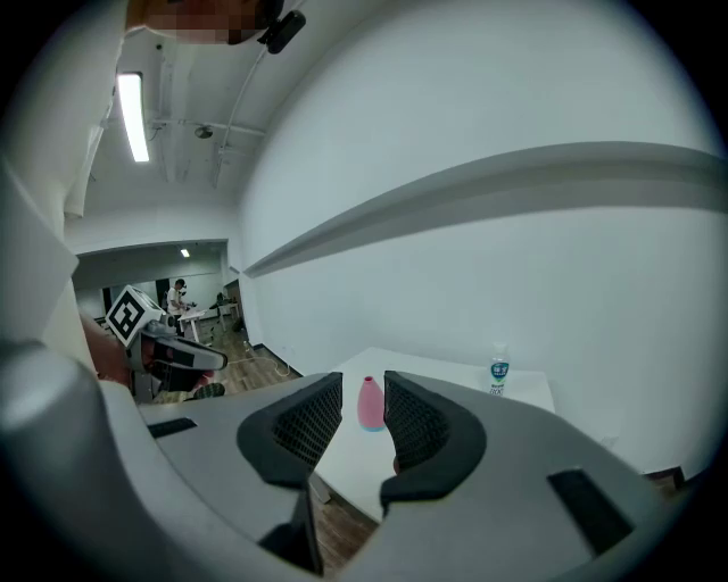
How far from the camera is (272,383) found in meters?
1.821

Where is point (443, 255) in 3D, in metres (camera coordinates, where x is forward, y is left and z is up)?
(0.659, -0.332, 0.137)

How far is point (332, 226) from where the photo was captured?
1.025m

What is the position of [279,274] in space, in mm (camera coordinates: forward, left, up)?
(1848, 927, 161)

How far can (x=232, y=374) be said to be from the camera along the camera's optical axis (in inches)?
77.97

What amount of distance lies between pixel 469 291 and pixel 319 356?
4.296 feet

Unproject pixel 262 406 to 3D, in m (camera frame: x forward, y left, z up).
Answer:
(0.063, 0.045, -0.053)

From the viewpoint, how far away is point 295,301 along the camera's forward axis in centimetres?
164.4

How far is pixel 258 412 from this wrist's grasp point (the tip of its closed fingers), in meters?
0.061

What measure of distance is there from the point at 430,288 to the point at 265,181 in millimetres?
1922

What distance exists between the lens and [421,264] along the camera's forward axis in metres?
0.731

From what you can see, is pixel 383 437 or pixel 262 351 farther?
pixel 262 351

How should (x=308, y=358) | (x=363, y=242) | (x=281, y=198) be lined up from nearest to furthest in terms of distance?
(x=363, y=242) < (x=281, y=198) < (x=308, y=358)

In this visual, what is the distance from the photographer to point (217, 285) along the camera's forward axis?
4245 millimetres

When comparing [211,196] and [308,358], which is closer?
[308,358]

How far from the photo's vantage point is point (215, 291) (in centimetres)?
419.0

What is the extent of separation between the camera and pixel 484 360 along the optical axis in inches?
22.54

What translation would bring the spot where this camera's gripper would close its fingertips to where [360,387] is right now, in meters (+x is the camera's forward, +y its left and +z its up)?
(0.476, -0.002, -0.307)

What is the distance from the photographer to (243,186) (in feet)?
7.411

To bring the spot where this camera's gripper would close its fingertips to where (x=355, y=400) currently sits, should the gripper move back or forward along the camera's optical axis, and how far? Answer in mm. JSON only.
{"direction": "forward", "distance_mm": 404}

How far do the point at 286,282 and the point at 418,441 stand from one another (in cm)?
187.9

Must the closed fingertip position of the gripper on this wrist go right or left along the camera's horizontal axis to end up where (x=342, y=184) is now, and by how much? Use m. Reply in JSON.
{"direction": "left", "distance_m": 0.084}

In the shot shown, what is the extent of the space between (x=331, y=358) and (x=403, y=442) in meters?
1.356

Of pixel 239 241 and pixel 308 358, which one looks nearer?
pixel 308 358

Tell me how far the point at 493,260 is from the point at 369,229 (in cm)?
61.6

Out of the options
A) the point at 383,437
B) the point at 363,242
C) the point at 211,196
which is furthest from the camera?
the point at 211,196

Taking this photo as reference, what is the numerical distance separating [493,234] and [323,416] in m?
0.710
